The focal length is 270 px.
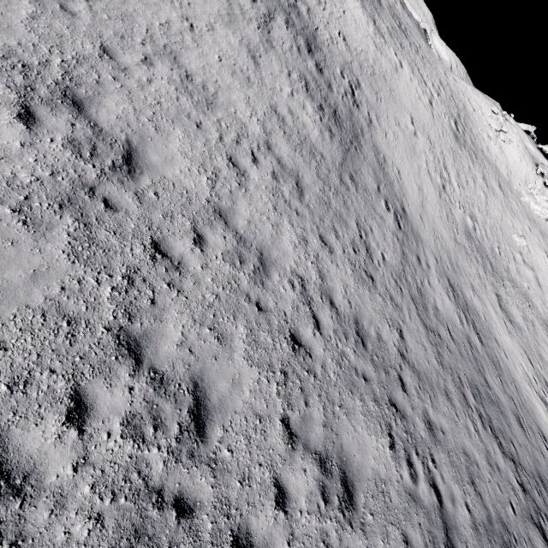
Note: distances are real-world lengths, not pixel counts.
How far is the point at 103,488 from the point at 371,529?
5.98m

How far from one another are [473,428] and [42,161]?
16.1 m

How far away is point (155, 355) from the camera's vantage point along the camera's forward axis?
521 centimetres

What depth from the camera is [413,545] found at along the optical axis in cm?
687

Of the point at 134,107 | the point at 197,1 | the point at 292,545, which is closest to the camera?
the point at 292,545

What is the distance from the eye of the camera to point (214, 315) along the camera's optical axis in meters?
6.27

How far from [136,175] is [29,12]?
180 inches

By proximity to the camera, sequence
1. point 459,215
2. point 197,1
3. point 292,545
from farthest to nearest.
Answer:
point 459,215, point 197,1, point 292,545

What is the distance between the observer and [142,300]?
5473 millimetres

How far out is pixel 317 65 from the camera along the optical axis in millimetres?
14859

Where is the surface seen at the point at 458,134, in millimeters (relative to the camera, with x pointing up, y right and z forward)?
(14362, 19046, 28281)

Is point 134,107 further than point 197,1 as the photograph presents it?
No

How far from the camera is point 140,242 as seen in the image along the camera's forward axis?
5934 millimetres

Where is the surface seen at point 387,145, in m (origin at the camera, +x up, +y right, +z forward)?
(8.08, 7.16, 17.30)

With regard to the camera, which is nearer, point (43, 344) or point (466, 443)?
point (43, 344)

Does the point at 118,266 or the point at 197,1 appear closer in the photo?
the point at 118,266

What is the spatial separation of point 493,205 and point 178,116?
31303 mm

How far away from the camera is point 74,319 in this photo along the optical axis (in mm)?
4688

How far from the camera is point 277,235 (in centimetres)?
864

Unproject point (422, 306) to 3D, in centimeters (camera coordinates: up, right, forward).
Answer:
(-150, 693, 1278)

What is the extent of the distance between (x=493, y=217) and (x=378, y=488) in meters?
28.5

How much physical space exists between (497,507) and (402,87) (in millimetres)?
27930

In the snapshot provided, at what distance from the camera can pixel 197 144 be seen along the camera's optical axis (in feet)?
26.4
